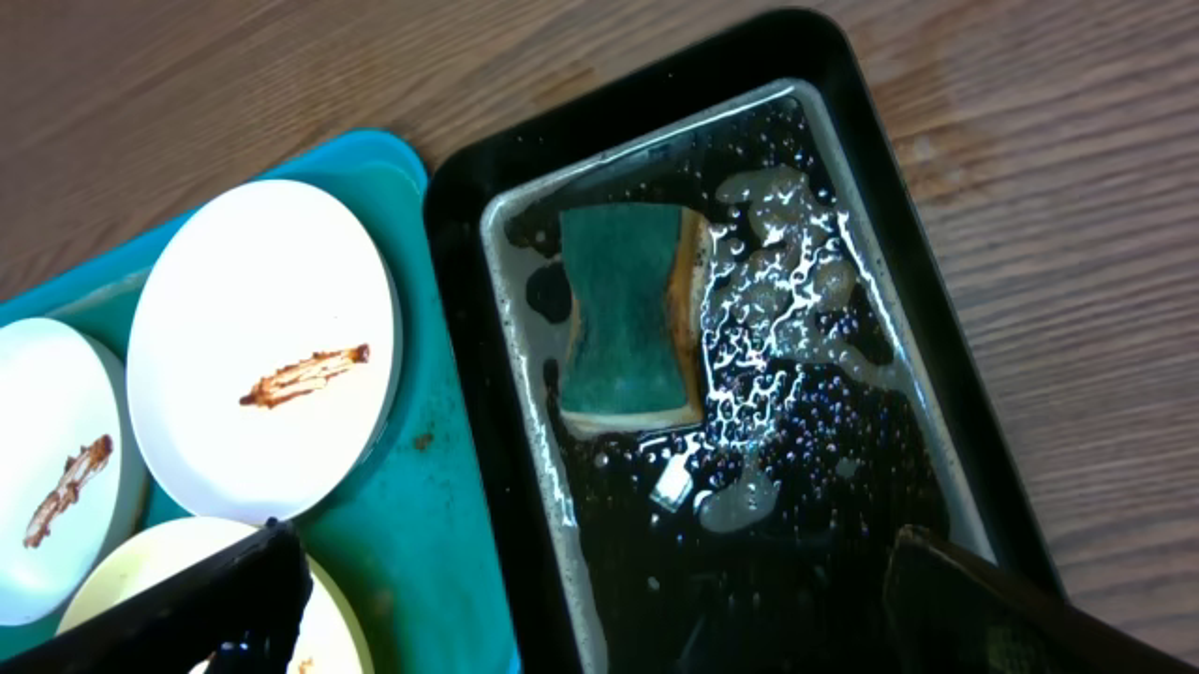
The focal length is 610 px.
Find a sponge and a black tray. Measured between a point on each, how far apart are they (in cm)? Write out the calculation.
Sponge: at (634, 244), depth ≈ 24.7 cm
Black tray: at (789, 43), depth ≈ 24.0 cm
Offset across the image ≈ 10.0 cm
Depth offset = 24.7 − 24.0 = 0.7 cm
Total distance = √(offset across the image² + depth offset²) = √(10.0² + 0.7²) = 10.0 cm
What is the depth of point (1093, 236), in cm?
22.0
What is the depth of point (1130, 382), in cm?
21.2
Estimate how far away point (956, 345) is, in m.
0.201
